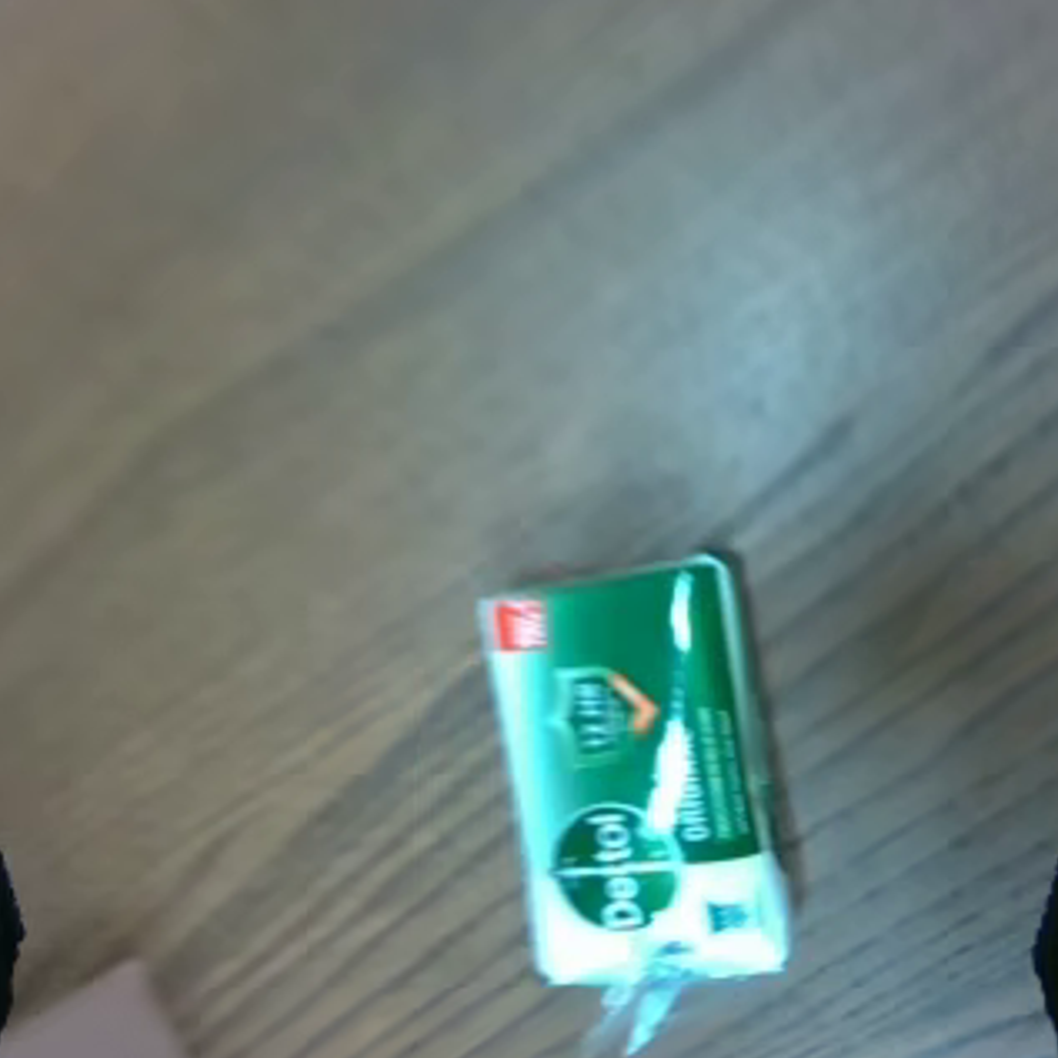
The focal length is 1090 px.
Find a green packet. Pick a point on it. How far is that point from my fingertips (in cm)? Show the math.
Where the fingertips would meet: at (508, 913), depth ≈ 9.5 cm
Green packet: at (622, 649), depth ≈ 23.2 cm
Ahead = object depth - fingertip depth = 23.2 - 9.5 = 13.7 cm
Right of the fingertips ≈ 2.4 cm
Down from the fingertips ≈ -0.6 cm
Distance = √(ahead² + right² + down²) = √(13.7² + 2.4² + (-0.6)²) = 13.9 cm
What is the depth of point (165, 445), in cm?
29.7
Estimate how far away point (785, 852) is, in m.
0.248
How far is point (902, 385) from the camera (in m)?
0.239
